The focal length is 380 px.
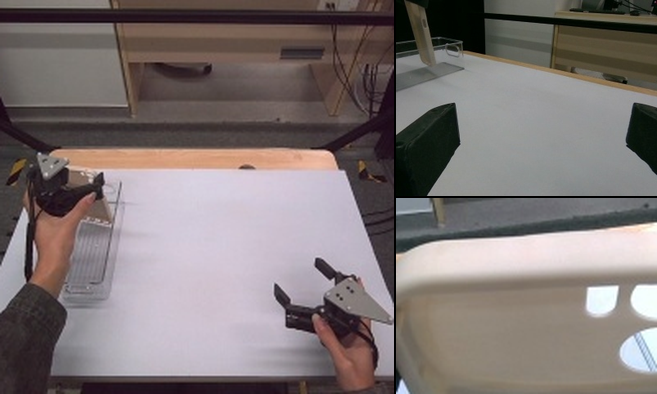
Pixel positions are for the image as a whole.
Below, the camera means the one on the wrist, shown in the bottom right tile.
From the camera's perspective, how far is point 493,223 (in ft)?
4.802

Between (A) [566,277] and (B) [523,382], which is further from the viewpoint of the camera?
(B) [523,382]

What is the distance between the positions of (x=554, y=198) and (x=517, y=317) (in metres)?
1.567

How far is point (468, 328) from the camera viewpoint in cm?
7.8

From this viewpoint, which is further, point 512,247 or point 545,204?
point 545,204

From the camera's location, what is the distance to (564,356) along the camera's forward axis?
0.085 meters

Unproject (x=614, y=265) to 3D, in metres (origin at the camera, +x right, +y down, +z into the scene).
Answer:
(0.015, -0.005, 0.063)

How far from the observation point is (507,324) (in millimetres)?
78

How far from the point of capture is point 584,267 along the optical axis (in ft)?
0.206

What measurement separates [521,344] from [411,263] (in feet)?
0.095

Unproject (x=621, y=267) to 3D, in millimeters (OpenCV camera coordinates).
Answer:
(16, -5, 63)

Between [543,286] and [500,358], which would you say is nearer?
[543,286]

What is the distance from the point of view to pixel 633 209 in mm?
1533

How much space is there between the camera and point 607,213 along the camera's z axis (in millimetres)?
1513

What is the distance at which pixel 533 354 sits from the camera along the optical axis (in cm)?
8.4

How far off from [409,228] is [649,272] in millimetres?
1436
